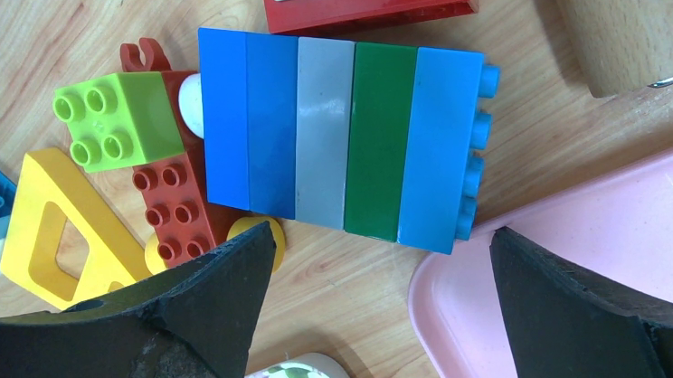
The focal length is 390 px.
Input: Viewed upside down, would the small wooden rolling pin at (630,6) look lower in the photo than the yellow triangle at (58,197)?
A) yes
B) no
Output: A)
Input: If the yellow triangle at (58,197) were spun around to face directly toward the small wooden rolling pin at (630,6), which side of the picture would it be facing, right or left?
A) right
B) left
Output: A)
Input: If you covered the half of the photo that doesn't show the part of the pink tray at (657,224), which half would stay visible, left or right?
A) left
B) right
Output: B)
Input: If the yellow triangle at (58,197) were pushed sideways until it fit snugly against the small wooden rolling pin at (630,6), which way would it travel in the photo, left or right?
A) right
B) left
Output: A)
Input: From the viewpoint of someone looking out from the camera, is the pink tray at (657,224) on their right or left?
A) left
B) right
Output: B)
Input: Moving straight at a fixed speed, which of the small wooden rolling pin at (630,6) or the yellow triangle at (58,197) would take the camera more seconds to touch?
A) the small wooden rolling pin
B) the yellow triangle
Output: B)
